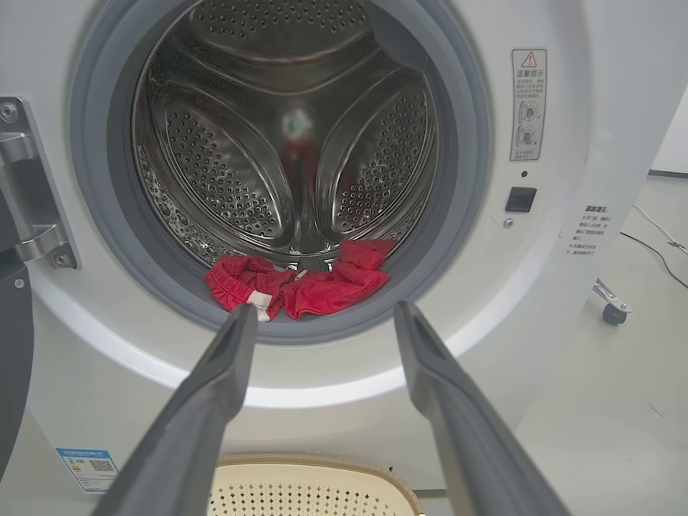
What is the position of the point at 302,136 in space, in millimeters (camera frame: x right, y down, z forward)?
(-68, -195, 570)

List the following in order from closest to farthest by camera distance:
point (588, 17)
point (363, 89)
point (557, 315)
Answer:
1. point (588, 17)
2. point (557, 315)
3. point (363, 89)

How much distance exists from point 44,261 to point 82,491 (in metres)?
0.372

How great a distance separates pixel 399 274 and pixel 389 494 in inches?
10.70

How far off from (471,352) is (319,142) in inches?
15.70

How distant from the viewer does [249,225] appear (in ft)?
2.097

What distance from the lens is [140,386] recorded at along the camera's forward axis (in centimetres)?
35.0

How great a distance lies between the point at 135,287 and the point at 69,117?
0.487ft

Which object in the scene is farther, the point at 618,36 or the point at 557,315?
the point at 557,315

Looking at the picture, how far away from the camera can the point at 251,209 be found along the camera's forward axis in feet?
2.053

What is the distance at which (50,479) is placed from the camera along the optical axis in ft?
1.370

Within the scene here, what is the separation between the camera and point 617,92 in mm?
255

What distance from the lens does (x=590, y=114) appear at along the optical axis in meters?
0.262

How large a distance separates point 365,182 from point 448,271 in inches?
13.54

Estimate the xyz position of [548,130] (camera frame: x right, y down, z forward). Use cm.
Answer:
(15.5, -9.6, 27.7)

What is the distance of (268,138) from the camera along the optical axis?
22.34 inches

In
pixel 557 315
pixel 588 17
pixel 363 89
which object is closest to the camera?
pixel 588 17

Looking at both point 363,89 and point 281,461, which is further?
point 363,89

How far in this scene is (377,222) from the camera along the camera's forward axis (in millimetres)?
665

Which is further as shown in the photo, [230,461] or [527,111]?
[230,461]

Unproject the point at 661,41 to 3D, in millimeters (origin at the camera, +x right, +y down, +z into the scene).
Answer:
(216, -147, 245)

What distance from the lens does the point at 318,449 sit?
43.9 centimetres

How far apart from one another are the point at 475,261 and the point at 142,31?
1.021 ft
